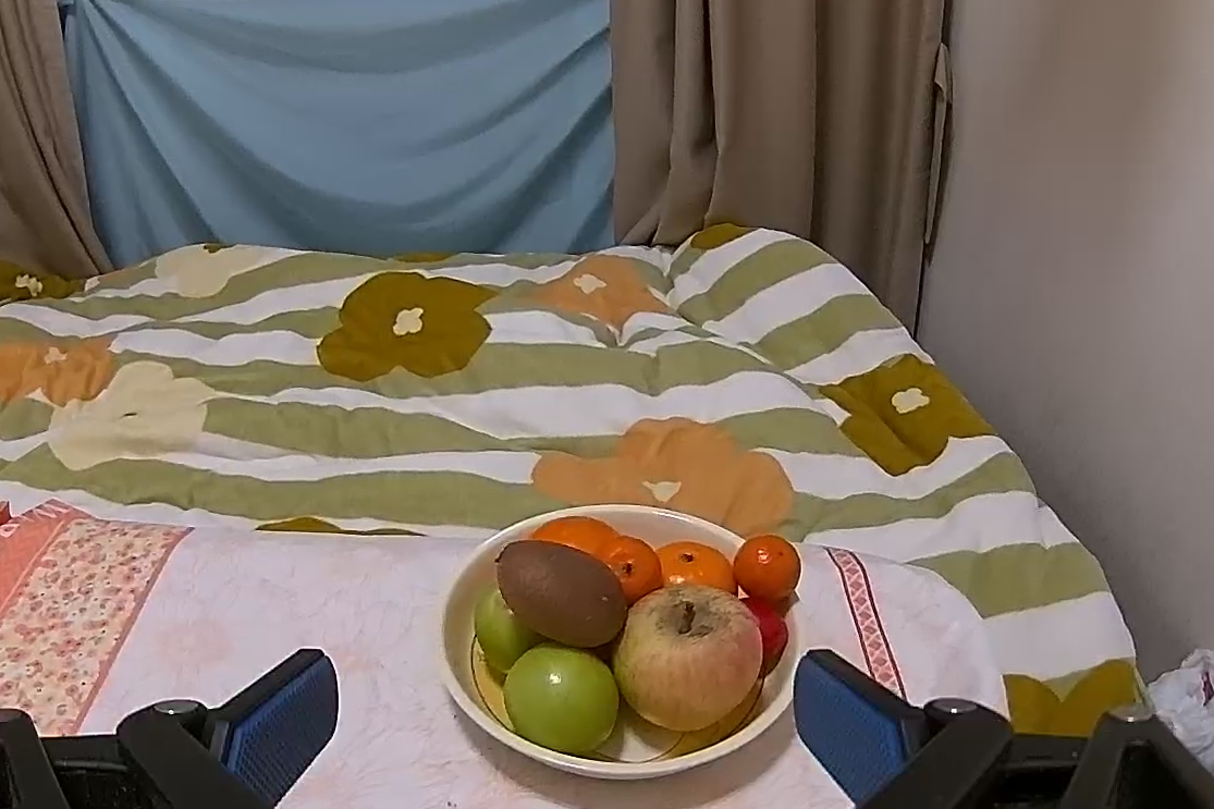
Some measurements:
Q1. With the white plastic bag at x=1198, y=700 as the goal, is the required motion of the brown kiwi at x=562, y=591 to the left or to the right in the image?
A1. right

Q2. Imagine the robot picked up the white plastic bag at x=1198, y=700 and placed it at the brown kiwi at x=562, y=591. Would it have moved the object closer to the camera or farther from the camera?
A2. closer

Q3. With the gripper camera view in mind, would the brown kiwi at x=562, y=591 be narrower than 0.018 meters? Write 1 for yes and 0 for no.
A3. 0

